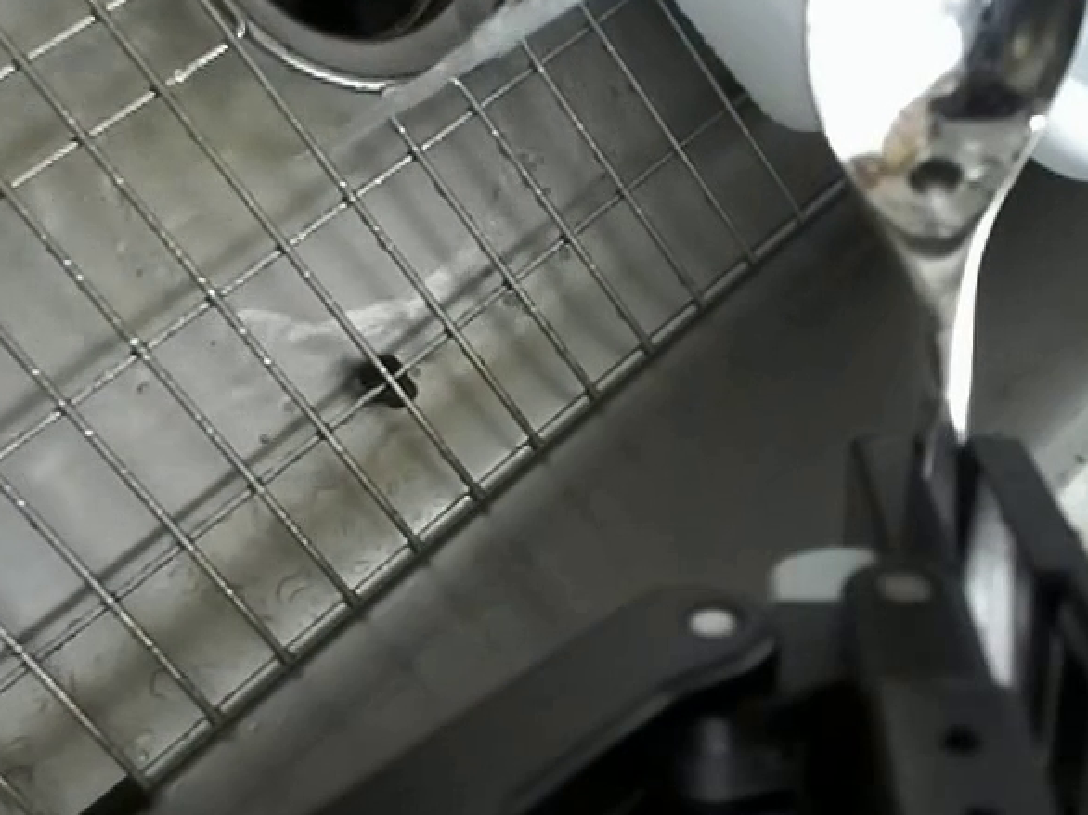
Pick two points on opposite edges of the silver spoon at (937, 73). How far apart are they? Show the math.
True span: about 3.0 cm
Edges: (806, 35), (1048, 105)
Apparent span = sqrt((1048 - 806)^2 + (105 - 35)^2) = 252 px
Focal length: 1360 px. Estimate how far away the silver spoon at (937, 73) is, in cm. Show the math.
Distance from the camera = focal length * true span / apparent span = 1360 * 3.0 / 252 = 16.2 cm
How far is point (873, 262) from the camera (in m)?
0.494
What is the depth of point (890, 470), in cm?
15.7
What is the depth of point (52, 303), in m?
0.410
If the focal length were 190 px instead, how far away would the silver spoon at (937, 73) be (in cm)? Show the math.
Distance from the camera = focal length * true span / apparent span = 190 * 3.0 / 252 = 2.3 cm
